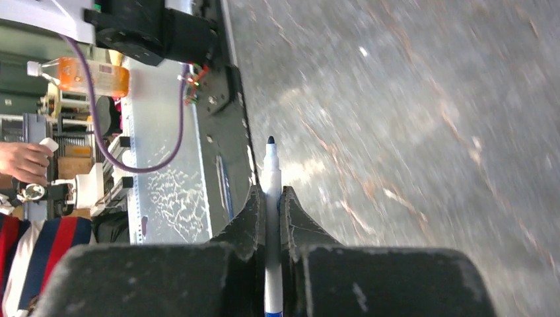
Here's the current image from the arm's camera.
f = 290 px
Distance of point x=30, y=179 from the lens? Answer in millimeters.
Looks like 569 millimeters.

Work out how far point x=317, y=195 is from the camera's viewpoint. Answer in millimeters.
257 millimeters or so.

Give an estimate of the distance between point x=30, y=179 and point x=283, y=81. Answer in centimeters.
Close to 58.8 centimeters.

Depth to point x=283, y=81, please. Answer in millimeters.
The depth is 293 millimeters.

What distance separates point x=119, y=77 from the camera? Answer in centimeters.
Point x=119, y=77 sits about 71.2 centimeters away.

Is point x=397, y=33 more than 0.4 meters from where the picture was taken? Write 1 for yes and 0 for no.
0

